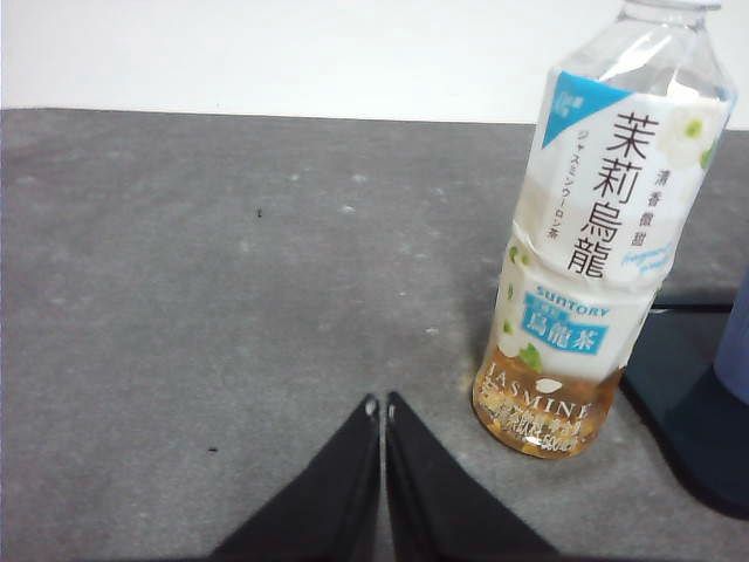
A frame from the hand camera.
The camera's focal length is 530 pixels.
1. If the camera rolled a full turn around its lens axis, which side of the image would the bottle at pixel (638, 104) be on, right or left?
right
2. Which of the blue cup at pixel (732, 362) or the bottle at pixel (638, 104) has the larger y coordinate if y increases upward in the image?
the bottle
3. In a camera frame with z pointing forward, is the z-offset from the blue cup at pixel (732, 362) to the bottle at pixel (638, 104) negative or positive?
negative
